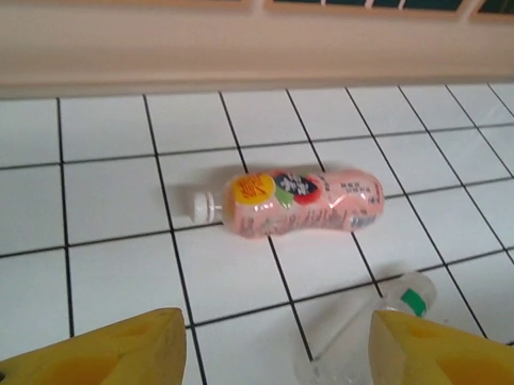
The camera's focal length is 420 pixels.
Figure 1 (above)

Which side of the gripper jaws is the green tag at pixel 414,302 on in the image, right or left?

right

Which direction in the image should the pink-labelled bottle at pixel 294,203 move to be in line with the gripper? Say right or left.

left

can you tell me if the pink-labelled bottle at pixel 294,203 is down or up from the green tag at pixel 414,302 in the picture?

up

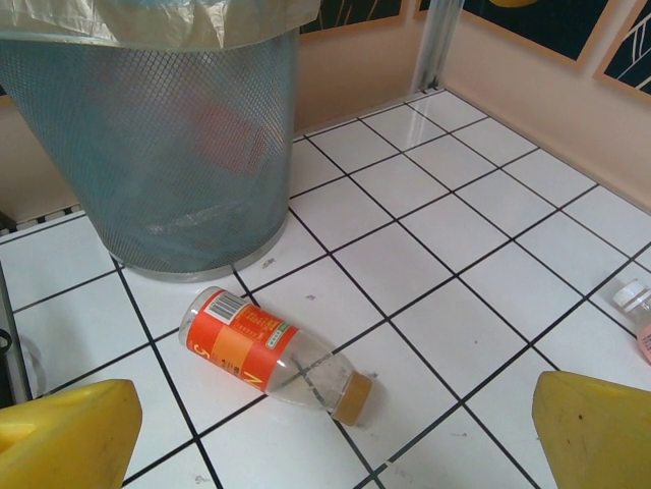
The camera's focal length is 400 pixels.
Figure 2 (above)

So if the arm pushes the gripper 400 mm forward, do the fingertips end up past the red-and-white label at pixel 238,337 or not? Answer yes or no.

Yes.

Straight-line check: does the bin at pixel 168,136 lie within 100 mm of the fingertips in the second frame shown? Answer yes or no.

No.

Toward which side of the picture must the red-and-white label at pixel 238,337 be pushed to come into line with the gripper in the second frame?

right

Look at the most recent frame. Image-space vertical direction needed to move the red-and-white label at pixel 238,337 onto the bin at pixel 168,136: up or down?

up

